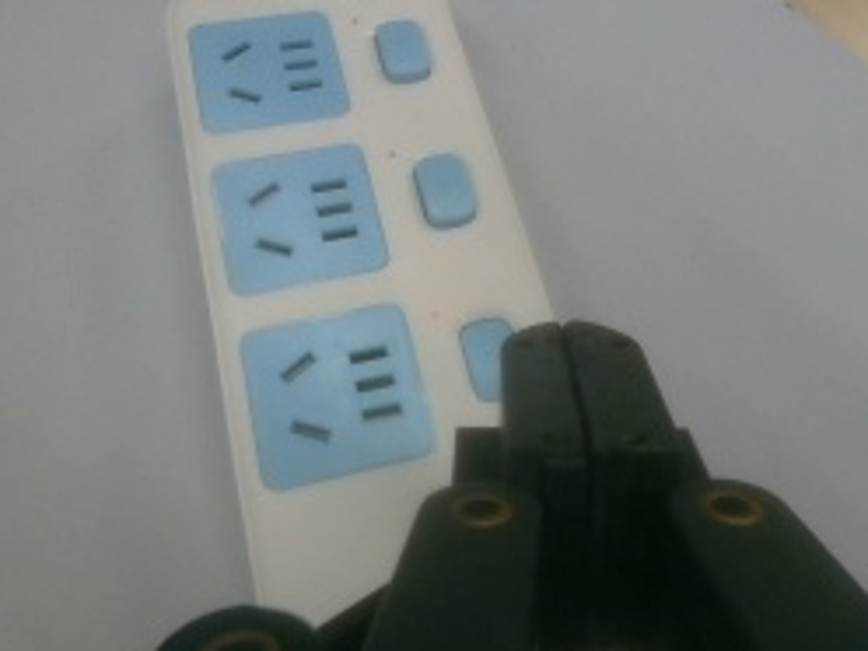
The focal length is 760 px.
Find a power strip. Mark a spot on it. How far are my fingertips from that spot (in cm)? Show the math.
Where the fingertips would meet: pixel (555, 380), depth ≈ 11.2 cm
Power strip: pixel (369, 271), depth ≈ 16.5 cm
Ahead = object depth − fingertip depth = 16.5 − 11.2 = 5.3 cm
Right of the fingertips ≈ -3.6 cm
Down from the fingertips ≈ -2.0 cm
Distance = √(ahead² + right² + down²) = √(5.3² + (-3.6)² + (-2.0)²) = 6.7 cm
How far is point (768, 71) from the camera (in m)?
0.244
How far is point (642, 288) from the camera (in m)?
0.207
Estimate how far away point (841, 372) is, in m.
0.204
